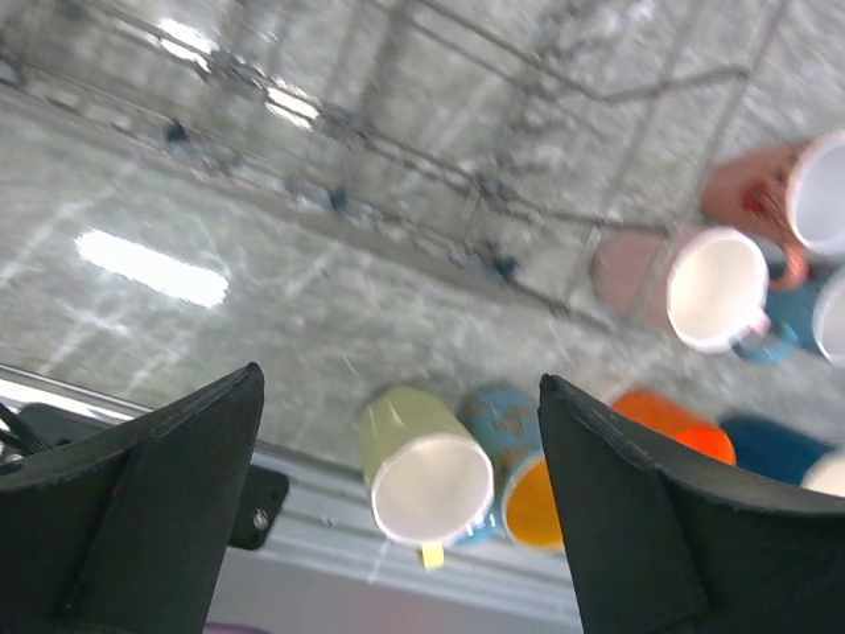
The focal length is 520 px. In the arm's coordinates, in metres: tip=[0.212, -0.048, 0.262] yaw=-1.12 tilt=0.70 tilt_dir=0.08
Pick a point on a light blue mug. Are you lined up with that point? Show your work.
Light blue mug: at (808, 313)
Going straight down, the gripper lands at: (315, 264)
Gap right in the picture ≈ 0.369 m
Gap up in the picture ≈ -0.034 m
Picture right, in the arm's axes = (cos(yaw), sin(yaw)) = (cos(-1.12), sin(-1.12)) = (0.436, -0.900)
Picture up, in the arm's axes = (-sin(yaw), cos(yaw)) = (0.900, 0.436)
Move = gap right * picture right + gap up * picture up = 0.369 * (0.436, -0.900) + (-0.034) * (0.900, 0.436) = (0.130, -0.347) m
New position = tip + move = (0.212, -0.048) + (0.130, -0.347) = (0.342, -0.395) m
Distance to move = sqrt(0.130^2 + (-0.347)^2) = 0.371 m
Lined up (within 0.02 m)? 0.371 >= 0.02, so no
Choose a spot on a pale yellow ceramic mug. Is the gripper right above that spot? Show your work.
Pale yellow ceramic mug: at (427, 469)
Going straight down, the gripper lands at: (315, 264)
Gap right in the picture ≈ 0.059 m
Gap up in the picture ≈ -0.124 m
Picture right, in the arm's axes = (cos(yaw), sin(yaw)) = (cos(-1.12), sin(-1.12)) = (0.436, -0.900)
Picture up, in the arm's axes = (-sin(yaw), cos(yaw)) = (0.900, 0.436)
Move = gap right * picture right + gap up * picture up = 0.059 * (0.436, -0.900) + (-0.124) * (0.900, 0.436) = (-0.086, -0.107) m
New position = tip + move = (0.212, -0.048) + (-0.086, -0.107) = (0.126, -0.155) m
Distance to move = sqrt((-0.086)^2 + (-0.107)^2) = 0.137 m
Lined up (within 0.02 m)? 0.137 >= 0.02, so no
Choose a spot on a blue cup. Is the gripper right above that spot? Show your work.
Blue cup: at (499, 415)
Going straight down, the gripper lands at: (315, 264)
Gap right in the picture ≈ 0.136 m
Gap up in the picture ≈ -0.117 m
Picture right, in the arm's axes = (cos(yaw), sin(yaw)) = (cos(-1.12), sin(-1.12)) = (0.436, -0.900)
Picture up, in the arm's axes = (-sin(yaw), cos(yaw)) = (0.900, 0.436)
Move = gap right * picture right + gap up * picture up = 0.136 * (0.436, -0.900) + (-0.117) * (0.900, 0.436) = (-0.046, -0.173) m
New position = tip + move = (0.212, -0.048) + (-0.046, -0.173) = (0.166, -0.221) m
Distance to move = sqrt((-0.046)^2 + (-0.173)^2) = 0.179 m
Lined up (within 0.02 m)? 0.179 >= 0.02, so no
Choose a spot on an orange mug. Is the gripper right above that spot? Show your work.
Orange mug: at (647, 408)
Going straight down, the gripper lands at: (315, 264)
Gap right in the picture ≈ 0.282 m
Gap up in the picture ≈ -0.130 m
Picture right, in the arm's axes = (cos(yaw), sin(yaw)) = (cos(-1.12), sin(-1.12)) = (0.436, -0.900)
Picture up, in the arm's axes = (-sin(yaw), cos(yaw)) = (0.900, 0.436)
Move = gap right * picture right + gap up * picture up = 0.282 * (0.436, -0.900) + (-0.130) * (0.900, 0.436) = (0.006, -0.310) m
New position = tip + move = (0.212, -0.048) + (0.006, -0.310) = (0.218, -0.358) m
Distance to move = sqrt(0.006^2 + (-0.310)^2) = 0.310 m
Lined up (within 0.02 m)? 0.310 >= 0.02, so no
